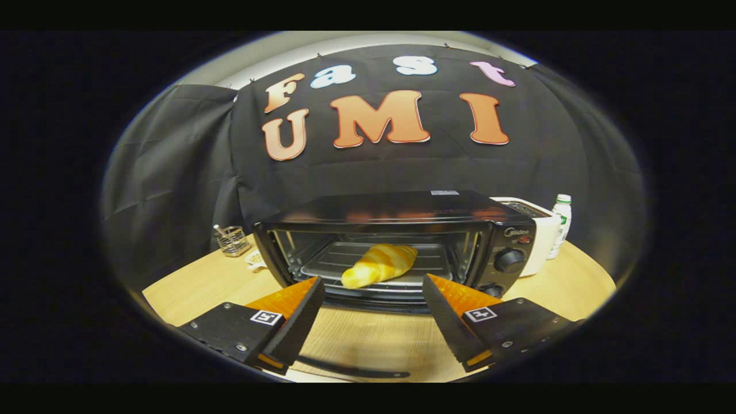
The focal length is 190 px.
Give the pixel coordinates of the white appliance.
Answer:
[542,230]

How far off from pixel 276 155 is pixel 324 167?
0.948ft

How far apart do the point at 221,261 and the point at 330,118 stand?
2.403 feet

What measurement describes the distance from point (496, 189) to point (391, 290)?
0.61m

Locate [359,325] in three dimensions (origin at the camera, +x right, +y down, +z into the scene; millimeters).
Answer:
(-21, 198, 245)

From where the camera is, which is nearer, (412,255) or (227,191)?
(412,255)

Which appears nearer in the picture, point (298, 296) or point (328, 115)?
point (298, 296)

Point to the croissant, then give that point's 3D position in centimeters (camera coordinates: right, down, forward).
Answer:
(380, 264), at (1.0, 7.7, 24.6)

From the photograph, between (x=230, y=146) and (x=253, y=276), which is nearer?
(x=253, y=276)

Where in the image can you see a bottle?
(565, 215)

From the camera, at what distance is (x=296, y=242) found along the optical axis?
0.28 metres

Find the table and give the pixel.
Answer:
[575, 281]

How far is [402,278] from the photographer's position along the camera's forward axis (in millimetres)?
263

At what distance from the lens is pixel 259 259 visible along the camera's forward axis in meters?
0.44

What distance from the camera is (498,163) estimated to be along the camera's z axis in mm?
567

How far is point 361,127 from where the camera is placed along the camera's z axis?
650 millimetres

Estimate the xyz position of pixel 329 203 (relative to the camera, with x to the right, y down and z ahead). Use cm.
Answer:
(-7.8, -2.3, 32.9)

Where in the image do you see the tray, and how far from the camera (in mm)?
(425, 259), 309 mm

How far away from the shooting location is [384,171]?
0.69 metres

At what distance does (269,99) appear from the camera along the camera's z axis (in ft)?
2.25

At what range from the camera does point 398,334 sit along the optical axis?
8.65 inches

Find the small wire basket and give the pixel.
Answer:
(233, 239)

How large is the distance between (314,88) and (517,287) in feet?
3.43
